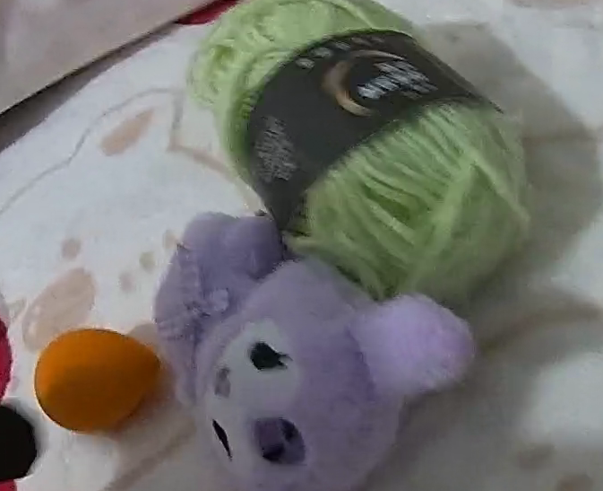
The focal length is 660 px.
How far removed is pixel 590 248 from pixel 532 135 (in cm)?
5.0

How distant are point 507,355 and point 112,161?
21.9 cm

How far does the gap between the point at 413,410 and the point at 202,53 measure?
13.6cm

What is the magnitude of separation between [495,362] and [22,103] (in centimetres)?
36.1

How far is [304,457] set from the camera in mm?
164

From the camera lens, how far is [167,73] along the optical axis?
0.342 m

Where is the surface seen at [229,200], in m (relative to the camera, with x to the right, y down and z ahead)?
(-0.029, -0.018, 0.270)

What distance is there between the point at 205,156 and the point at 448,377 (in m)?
0.177

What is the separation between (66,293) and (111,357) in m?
0.079

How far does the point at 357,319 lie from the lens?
0.158 metres

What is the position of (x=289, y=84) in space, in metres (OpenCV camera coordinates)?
(-0.004, -0.046, 0.189)

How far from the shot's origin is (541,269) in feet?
0.626

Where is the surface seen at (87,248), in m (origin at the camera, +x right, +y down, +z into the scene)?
(-0.099, -0.001, 0.300)

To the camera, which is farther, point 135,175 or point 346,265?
point 135,175

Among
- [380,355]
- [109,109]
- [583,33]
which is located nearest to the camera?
[380,355]

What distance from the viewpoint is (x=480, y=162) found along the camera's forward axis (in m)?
0.165

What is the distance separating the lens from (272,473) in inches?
6.61

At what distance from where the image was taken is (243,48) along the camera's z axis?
0.687 feet

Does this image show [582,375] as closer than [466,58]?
Yes

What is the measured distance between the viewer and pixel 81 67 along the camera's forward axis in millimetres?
396

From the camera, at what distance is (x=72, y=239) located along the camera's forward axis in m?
0.308

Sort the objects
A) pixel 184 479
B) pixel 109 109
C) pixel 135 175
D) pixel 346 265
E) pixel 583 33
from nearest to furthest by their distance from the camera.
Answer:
pixel 346 265 → pixel 184 479 → pixel 583 33 → pixel 135 175 → pixel 109 109

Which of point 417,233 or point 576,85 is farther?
point 576,85
